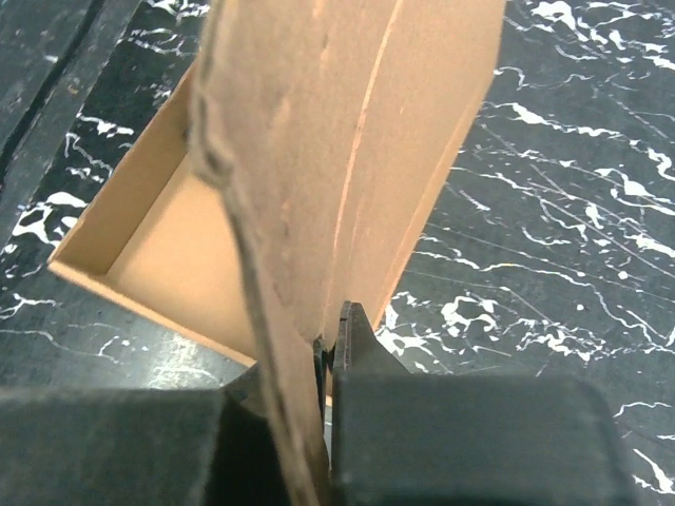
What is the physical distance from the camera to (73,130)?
1.168 feet

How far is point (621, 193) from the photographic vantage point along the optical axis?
0.37m

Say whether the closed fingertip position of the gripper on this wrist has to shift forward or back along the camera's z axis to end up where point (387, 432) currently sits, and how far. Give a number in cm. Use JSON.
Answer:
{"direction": "back", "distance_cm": 11.8}

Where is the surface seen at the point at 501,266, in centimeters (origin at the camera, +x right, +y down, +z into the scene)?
(12.7, 1.0, 34.7)

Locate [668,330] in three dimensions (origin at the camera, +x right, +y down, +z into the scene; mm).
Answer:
(259, 60, 341)

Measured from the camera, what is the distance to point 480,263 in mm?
346

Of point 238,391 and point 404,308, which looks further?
point 404,308

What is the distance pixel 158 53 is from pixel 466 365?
13.64 inches

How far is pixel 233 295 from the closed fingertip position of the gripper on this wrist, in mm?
183

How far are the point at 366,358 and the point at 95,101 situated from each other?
361 millimetres

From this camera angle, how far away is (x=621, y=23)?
42.8 cm

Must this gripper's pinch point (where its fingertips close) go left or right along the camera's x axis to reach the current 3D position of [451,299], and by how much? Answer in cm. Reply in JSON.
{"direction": "right", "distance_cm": 8.6}

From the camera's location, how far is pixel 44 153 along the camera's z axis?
1.152 feet

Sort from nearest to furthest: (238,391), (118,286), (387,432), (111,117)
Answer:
(387,432) → (238,391) → (118,286) → (111,117)

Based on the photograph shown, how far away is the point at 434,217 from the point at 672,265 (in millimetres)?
202

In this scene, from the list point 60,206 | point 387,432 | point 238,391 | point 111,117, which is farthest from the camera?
point 111,117

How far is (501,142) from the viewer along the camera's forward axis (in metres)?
0.38

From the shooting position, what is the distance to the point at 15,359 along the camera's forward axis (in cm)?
30.5

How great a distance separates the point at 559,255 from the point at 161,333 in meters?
0.30

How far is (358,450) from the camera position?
0.03m

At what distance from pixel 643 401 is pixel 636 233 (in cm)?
13.4

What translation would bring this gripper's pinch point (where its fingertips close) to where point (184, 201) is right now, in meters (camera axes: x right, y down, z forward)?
(-0.110, -0.056, 0.188)

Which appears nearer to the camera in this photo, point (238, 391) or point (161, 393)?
point (161, 393)

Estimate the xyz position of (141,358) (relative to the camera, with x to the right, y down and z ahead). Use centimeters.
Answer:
(-13.0, 7.1, 31.0)

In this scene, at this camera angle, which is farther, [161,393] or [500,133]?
[500,133]

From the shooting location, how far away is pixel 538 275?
347 mm

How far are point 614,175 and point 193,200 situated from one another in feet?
1.13
